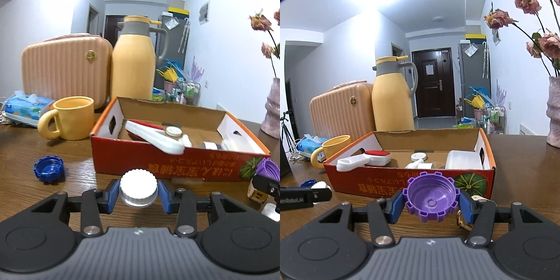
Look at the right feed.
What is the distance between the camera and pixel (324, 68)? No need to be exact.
roughly 2.8 metres

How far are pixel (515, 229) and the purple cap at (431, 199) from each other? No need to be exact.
roughly 0.1 metres

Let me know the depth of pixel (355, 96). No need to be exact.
roughly 0.5 metres

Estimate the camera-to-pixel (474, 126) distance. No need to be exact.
roughly 2.6 metres

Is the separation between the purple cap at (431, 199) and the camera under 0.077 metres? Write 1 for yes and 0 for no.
0

